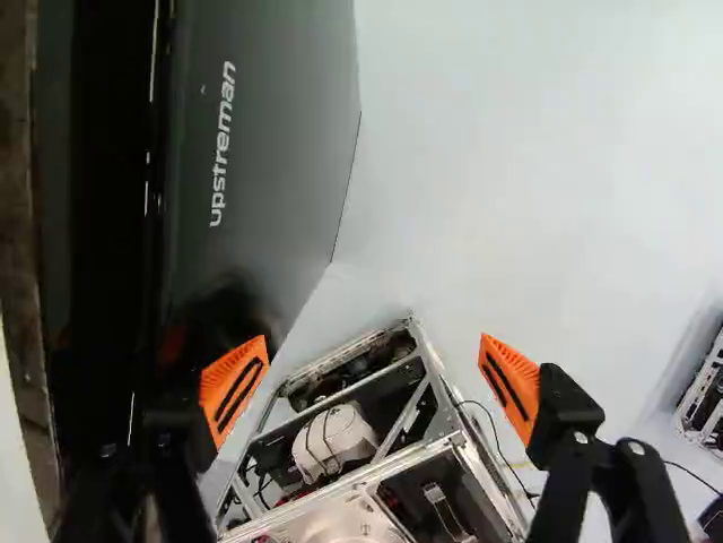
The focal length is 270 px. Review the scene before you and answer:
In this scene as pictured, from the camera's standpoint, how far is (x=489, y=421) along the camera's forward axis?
3.549ft

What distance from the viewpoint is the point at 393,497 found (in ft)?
1.587

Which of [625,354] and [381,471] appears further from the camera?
[625,354]

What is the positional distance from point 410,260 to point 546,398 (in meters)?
0.788

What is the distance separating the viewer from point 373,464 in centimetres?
44.1

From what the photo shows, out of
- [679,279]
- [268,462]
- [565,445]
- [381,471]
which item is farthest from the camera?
[679,279]

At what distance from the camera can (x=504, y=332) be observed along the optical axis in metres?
0.974

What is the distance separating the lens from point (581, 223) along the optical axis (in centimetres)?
87.0

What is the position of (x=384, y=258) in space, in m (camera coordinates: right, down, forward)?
(0.040, -0.082, 0.889)

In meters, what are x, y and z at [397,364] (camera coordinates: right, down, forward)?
(0.060, 0.199, 0.663)

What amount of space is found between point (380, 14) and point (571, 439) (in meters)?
0.993

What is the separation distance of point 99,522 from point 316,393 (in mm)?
875

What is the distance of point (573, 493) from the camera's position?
0.086 m

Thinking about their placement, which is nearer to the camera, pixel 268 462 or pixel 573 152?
pixel 268 462

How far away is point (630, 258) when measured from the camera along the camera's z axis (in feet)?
2.963

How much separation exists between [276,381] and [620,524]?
1.048 m

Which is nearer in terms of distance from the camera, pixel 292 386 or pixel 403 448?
pixel 403 448

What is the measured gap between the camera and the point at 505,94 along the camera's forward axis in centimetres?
76.4

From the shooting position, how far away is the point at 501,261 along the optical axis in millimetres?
903

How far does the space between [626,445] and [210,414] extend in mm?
173

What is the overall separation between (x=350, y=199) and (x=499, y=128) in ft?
1.596

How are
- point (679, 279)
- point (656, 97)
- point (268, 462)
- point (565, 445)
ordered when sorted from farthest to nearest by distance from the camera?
1. point (679, 279)
2. point (656, 97)
3. point (268, 462)
4. point (565, 445)

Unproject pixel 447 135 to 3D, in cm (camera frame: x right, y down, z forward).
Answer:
(22.3, -43.8, 79.3)
